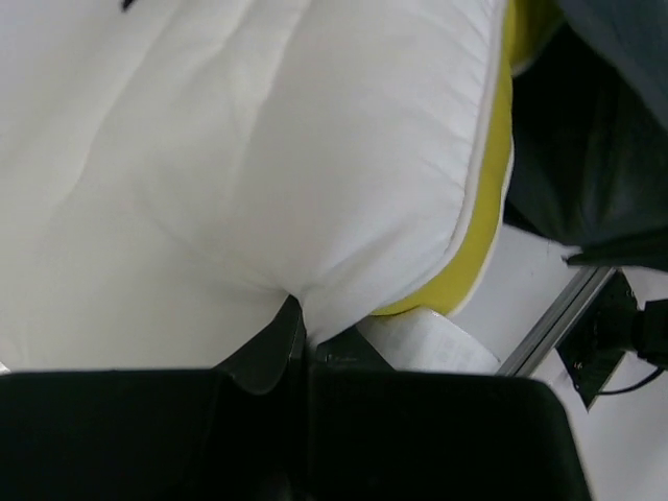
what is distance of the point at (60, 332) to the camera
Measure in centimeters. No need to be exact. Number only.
34

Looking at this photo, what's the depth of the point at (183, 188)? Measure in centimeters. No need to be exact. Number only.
32

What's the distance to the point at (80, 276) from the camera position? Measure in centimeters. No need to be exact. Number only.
35

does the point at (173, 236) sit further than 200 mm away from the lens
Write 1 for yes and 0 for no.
1

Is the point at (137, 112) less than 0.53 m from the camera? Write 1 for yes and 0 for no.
1

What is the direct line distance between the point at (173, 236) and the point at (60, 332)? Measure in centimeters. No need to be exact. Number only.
13

